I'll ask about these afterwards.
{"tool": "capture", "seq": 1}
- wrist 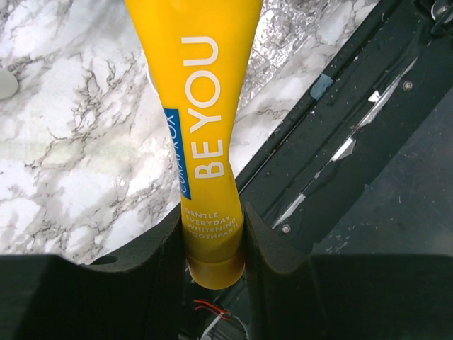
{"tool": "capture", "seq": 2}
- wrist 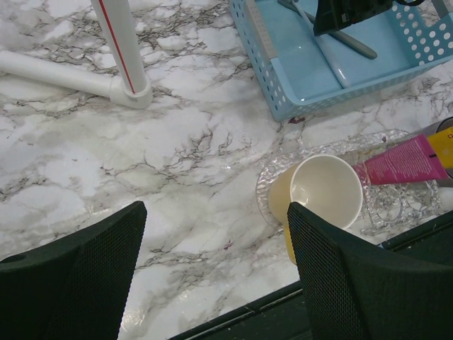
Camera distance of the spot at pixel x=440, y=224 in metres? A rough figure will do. 0.43 m
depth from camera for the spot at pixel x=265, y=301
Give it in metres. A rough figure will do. 0.35 m
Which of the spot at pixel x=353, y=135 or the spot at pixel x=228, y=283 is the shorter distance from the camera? the spot at pixel x=228, y=283
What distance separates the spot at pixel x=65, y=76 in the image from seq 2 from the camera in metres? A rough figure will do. 0.33 m
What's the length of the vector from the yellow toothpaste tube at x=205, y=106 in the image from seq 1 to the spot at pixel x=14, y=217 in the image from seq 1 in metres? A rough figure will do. 0.40 m
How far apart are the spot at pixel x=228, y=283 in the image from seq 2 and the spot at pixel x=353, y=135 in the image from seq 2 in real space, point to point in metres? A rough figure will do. 0.28 m
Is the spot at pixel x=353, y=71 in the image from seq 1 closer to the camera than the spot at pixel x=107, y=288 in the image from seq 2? no
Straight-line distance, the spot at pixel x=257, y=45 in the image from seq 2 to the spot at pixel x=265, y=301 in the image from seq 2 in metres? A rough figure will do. 0.33 m
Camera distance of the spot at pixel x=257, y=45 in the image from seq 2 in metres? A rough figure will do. 0.36 m
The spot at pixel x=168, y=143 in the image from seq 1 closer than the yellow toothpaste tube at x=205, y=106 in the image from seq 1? no
